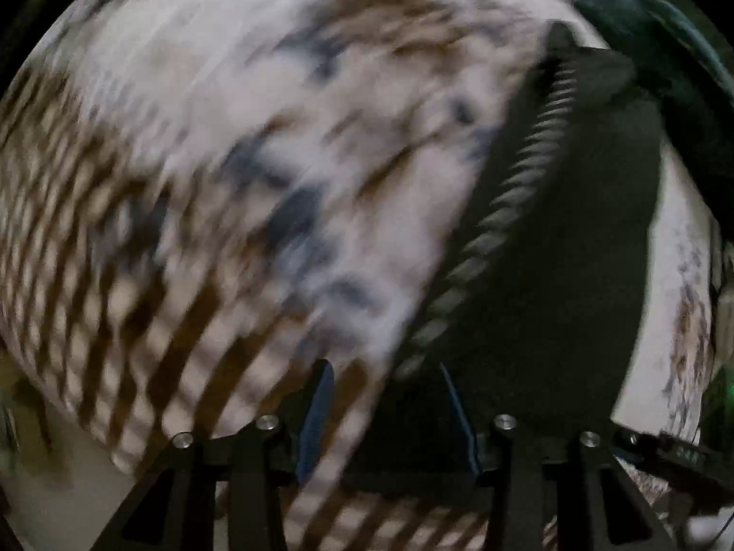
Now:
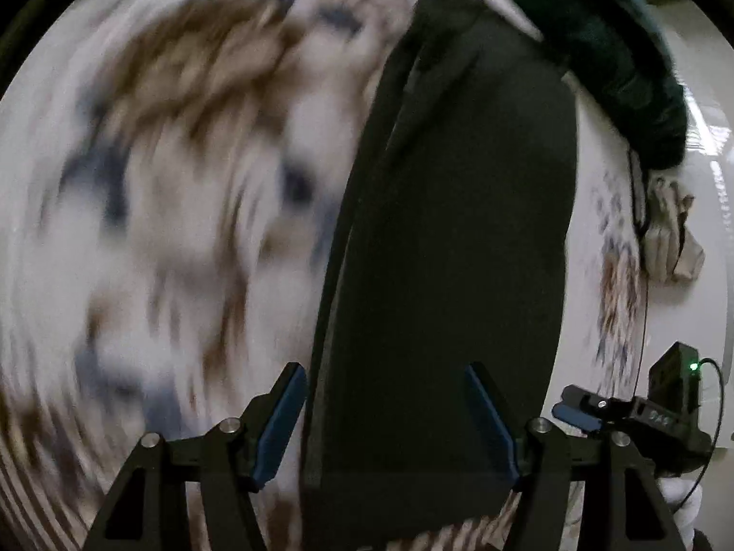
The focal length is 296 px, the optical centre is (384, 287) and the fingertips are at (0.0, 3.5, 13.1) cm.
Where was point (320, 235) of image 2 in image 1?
[473, 147]
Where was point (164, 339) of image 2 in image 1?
[334, 155]
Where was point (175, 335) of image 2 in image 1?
[345, 153]
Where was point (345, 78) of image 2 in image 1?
[497, 67]
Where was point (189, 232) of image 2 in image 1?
[379, 104]
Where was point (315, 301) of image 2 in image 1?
[462, 182]
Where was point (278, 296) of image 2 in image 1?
[436, 166]
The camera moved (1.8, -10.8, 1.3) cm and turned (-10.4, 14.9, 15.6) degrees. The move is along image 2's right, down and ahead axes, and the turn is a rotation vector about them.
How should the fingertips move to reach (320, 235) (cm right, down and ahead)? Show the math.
Same point in image 1: (473, 147)
Lens distortion: too large to triangulate
Depth by eye: about 15.1 cm
Right of the camera: about -3.4 cm
Down from the camera: about -2.8 cm
Offset = (right, down, depth) - fingertips = (-3.4, -2.8, 15.1) - (0.0, 3.5, 13.1) = (-3.4, -6.3, 2.0) cm
Between the fingers? no
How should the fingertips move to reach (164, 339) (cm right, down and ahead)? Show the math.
Same point in image 1: (334, 155)
Lens distortion: too large to triangulate
Depth by eye: about 11.2 cm
Right of the camera: about -10.7 cm
Down from the camera: about 2.5 cm
Offset = (right, down, depth) - fingertips = (-10.7, 2.5, 11.2) - (0.0, 3.5, 13.1) = (-10.7, -1.0, -1.9) cm
Between the fingers? no
